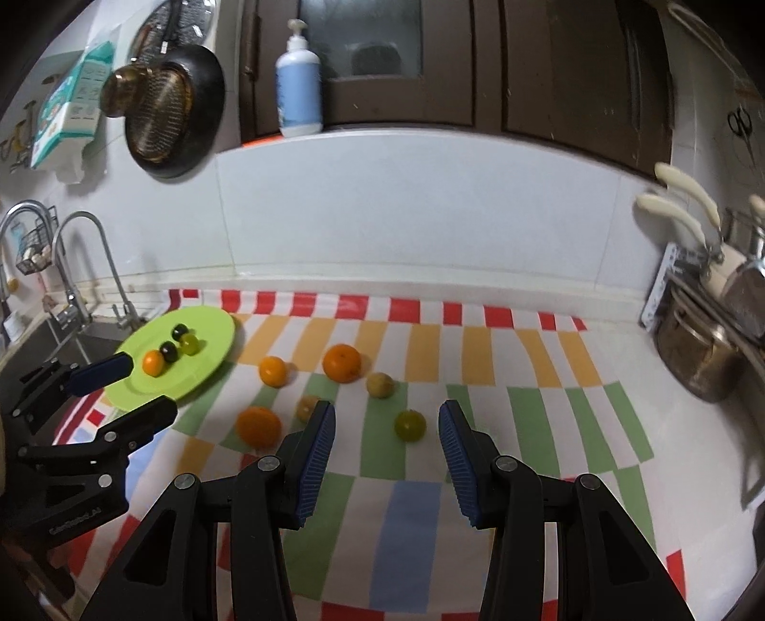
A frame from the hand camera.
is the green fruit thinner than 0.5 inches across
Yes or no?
no
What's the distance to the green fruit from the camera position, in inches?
9
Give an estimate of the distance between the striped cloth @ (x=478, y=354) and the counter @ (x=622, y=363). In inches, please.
9
